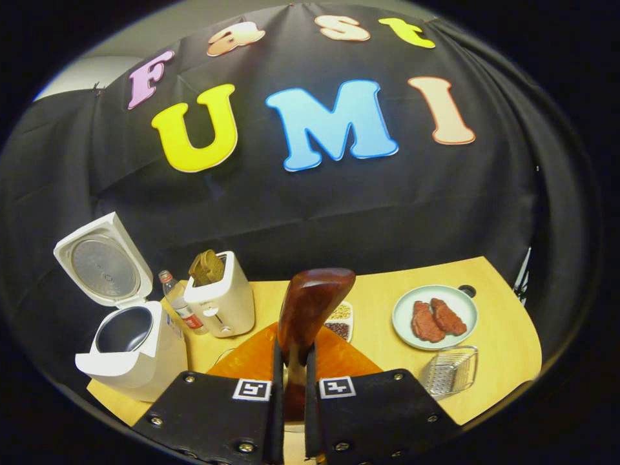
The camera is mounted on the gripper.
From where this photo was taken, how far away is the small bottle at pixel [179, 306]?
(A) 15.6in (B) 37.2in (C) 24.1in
(A) 15.6in
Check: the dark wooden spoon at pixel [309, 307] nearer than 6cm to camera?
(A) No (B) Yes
(A) No
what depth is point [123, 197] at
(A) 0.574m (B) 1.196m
(A) 0.574m
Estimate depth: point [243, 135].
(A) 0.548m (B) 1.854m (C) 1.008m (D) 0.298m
(A) 0.548m
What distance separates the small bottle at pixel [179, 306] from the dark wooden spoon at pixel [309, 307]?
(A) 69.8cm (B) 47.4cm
(B) 47.4cm
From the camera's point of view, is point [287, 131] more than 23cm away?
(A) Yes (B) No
(A) Yes
